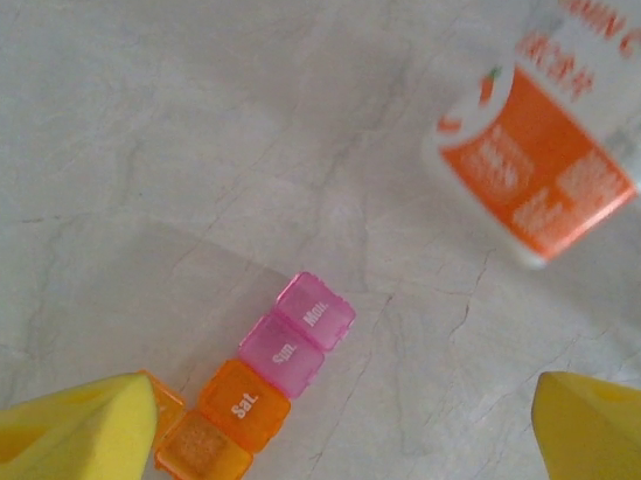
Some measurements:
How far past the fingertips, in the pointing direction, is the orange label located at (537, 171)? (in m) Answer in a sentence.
The gripper's remaining advance to be level with the orange label located at (537, 171) is 0.02 m.

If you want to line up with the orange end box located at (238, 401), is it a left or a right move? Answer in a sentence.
To reach the orange end box located at (238, 401), the hand has to go left.

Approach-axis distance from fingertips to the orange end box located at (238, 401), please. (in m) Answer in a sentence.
Moving straight along its axis, the tool tip reaches the level of the orange end box located at (238, 401) after 0.09 m.

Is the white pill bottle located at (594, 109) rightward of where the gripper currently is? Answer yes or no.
Yes.

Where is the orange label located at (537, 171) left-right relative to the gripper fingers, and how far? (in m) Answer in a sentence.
The side-to-side move that centers the gripper on the orange label located at (537, 171) is 0.04 m to the right.

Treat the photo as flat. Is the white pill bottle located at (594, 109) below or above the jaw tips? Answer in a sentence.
In the photo, the white pill bottle located at (594, 109) is above the jaw tips.

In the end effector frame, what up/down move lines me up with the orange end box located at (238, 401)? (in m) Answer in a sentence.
In the wrist view, the vertical jog that puts the tool tip in line with the orange end box located at (238, 401) is 0.10 m down.

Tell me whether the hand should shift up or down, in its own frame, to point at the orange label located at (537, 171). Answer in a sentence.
To aim directly at the orange label located at (537, 171), the end effector must shift, in its own frame, up.

